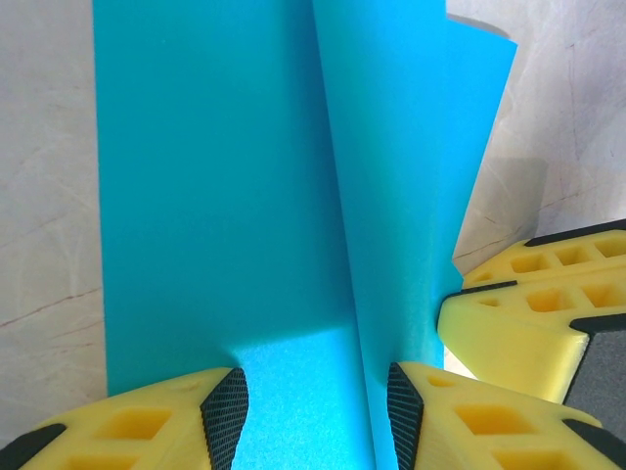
Give the depth of the flat paper seen at (x=215, y=195) relative to the camera.
[A] 0.8 centimetres
[B] 1.6 centimetres
[C] 7.2 centimetres
[D] 3.4 centimetres

[C] 7.2 centimetres

How far apart sideways are the gripper tips and the flat paper seen at (x=215, y=195), and in what direction?

Left 1.8 centimetres

